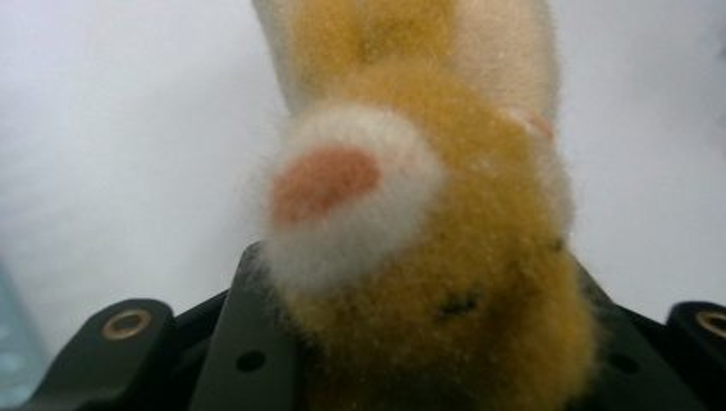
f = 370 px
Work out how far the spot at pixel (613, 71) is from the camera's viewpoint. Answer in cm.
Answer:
23.2 centimetres
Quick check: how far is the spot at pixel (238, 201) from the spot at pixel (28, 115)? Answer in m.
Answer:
0.129 metres
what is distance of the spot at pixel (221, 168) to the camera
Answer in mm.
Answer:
200 millimetres
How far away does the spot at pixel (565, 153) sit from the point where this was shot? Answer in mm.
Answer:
213 millimetres
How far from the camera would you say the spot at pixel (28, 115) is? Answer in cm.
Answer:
20.3 centimetres
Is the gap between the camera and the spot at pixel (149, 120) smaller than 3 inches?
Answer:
no
